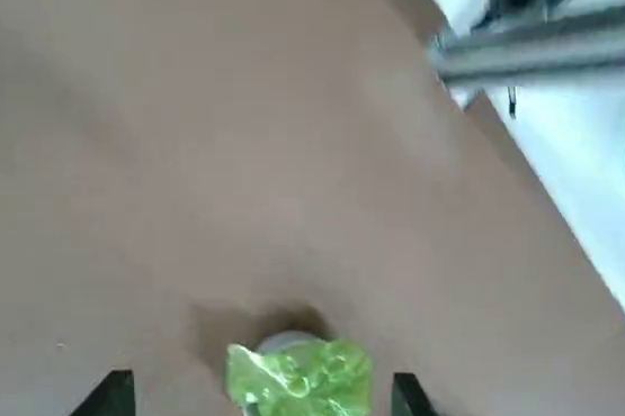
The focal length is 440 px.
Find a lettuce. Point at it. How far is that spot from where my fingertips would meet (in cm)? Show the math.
Where the fingertips would meet: at (266, 378), depth ≈ 15.6 cm
Lettuce: at (298, 394), depth ≈ 41.0 cm
Forward = object depth − fingertip depth = 41.0 − 15.6 = 25.4 cm
Right of the fingertips ≈ 1.8 cm
Down from the fingertips ≈ 9.8 cm
Straight-line distance = √(forward² + right² + down²) = √(25.4² + 1.8² + 9.8²) = 27.3 cm
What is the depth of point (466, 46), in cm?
39.5
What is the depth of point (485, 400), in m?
0.596
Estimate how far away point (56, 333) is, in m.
0.391
